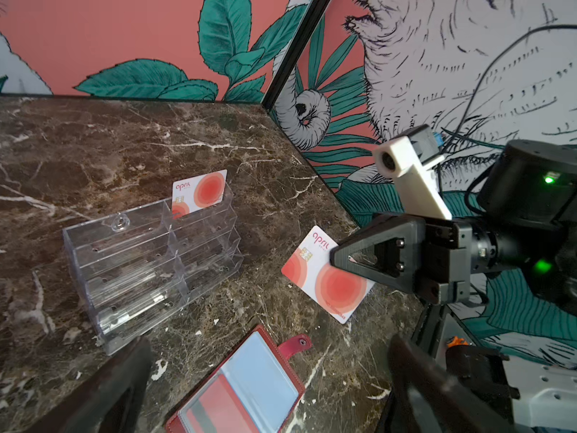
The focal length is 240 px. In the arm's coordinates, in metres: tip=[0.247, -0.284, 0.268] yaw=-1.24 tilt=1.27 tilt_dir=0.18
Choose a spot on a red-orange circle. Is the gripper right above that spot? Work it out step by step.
Red-orange circle: at (324, 280)
Spot straight below the gripper: (154, 420)
Gap right in the picture ≈ 0.102 m
Gap up in the picture ≈ 0.088 m
Picture right, in the arm's axes = (cos(yaw), sin(yaw)) = (cos(-1.24), sin(-1.24)) = (0.325, -0.946)
Picture up, in the arm's axes = (-sin(yaw), cos(yaw)) = (0.946, 0.325)
Move = gap right * picture right + gap up * picture up = 0.102 * (0.325, -0.946) + 0.088 * (0.946, 0.325) = (0.116, -0.068) m
Goal = tip + move = (0.247, -0.284) + (0.116, -0.068) = (0.363, -0.352) m
Distance to move = sqrt(0.116^2 + (-0.068)^2) = 0.134 m
Lined up (within 0.02 m)? 0.134 >= 0.02, so no
